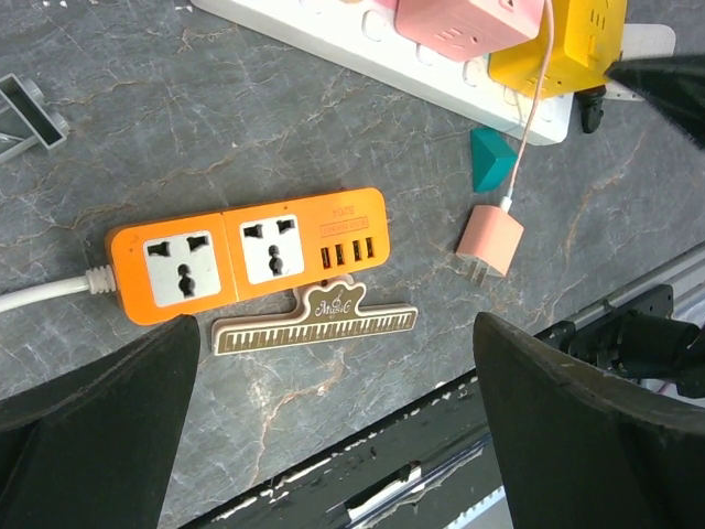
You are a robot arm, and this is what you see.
Straight-line distance, the long white power strip at (x=340, y=30) to the pink charger at (x=467, y=28): 7.1 centimetres.
Taking its longest dimension, the orange power strip at (x=204, y=261) measures about 15.7 centimetres.
As for the pink charger at (x=467, y=28) and the piano-keyboard clip at (x=327, y=319), the farther away is the piano-keyboard clip.
The physical width of the orange power strip at (x=204, y=261) comes out to 4.9 centimetres.
The estimated depth of the orange power strip at (x=204, y=261) from the camera is 24.5 centimetres.
